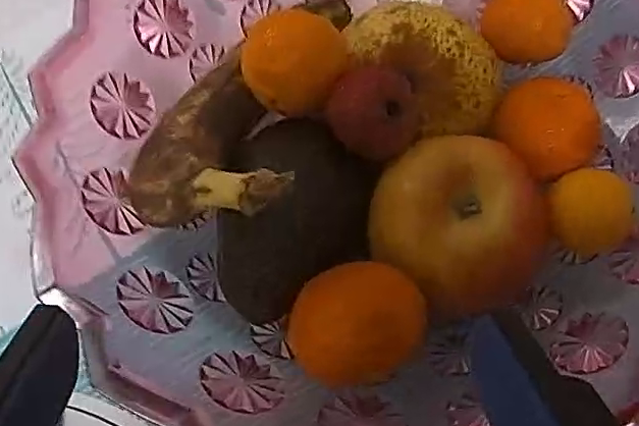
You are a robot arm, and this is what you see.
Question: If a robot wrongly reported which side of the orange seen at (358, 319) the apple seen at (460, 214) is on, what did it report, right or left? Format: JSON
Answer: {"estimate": "left"}

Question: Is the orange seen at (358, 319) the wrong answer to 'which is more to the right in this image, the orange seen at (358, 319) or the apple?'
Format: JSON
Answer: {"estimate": "yes"}

